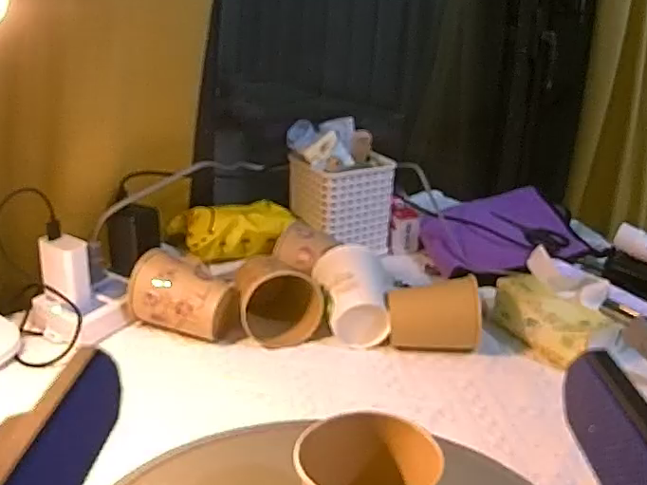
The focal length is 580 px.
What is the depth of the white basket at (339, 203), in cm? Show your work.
Real span ≈ 11.9 cm
Opposite edges: (289, 194), (390, 204)
Apparent span = √((390 − 289)² + (204 − 194)²) = 101 px
Distance from the camera = focal length × real span ÷ apparent span = 580 × 11.9 ÷ 101 = 68.3 cm
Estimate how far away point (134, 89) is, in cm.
51.6
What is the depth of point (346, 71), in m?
1.094
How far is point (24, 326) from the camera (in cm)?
47.2
